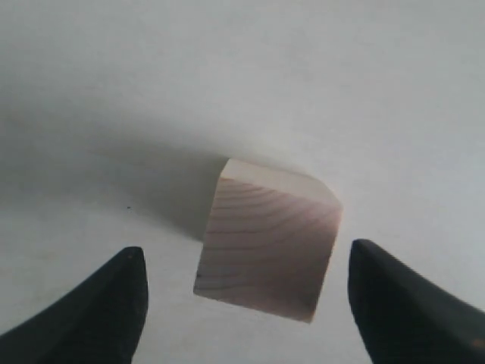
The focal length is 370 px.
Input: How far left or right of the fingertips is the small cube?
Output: Right by 0.3 inches.
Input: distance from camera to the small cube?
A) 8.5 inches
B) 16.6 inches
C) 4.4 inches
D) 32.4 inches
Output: C)
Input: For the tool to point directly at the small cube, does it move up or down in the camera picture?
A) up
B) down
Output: A)
